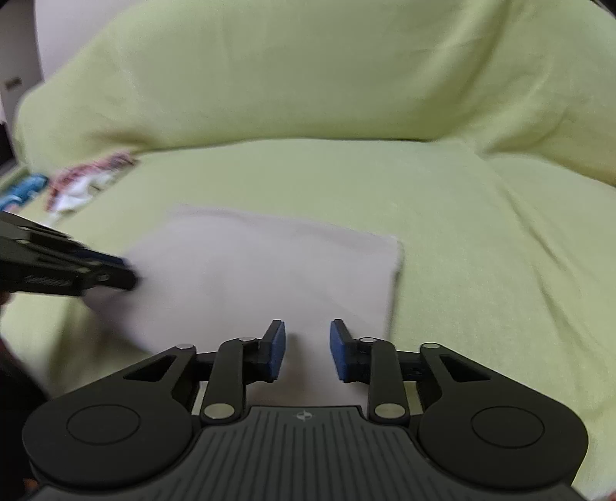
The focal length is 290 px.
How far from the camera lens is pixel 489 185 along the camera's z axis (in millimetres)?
365

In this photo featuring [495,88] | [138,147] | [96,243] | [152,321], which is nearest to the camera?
[152,321]

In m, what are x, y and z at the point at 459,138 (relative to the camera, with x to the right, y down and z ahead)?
(0.317, -0.261, 0.497)

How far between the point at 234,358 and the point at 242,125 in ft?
1.992

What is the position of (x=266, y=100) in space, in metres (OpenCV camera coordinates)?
(-0.085, -0.339, 0.525)

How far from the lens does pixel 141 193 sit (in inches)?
17.50

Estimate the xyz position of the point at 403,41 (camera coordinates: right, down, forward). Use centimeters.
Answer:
(17.4, -40.2, 38.3)

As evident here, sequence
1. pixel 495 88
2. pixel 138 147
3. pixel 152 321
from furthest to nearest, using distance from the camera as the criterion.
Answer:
pixel 138 147, pixel 495 88, pixel 152 321

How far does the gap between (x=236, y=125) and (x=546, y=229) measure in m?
0.612

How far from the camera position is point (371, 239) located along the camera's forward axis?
24.4cm

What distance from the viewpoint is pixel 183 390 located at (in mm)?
68

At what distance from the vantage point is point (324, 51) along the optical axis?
0.432 metres

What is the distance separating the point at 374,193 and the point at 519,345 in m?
0.247

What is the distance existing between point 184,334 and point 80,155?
0.983m

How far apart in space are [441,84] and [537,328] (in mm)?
463

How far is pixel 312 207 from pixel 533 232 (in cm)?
28.1

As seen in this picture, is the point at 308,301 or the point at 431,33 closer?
the point at 308,301

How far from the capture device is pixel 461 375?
0.235 ft

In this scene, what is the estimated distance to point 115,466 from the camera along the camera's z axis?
3.5cm

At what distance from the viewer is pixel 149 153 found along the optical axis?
689mm

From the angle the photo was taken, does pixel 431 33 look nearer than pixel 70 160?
Yes

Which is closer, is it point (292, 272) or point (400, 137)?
point (292, 272)

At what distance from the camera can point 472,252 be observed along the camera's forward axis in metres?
0.255
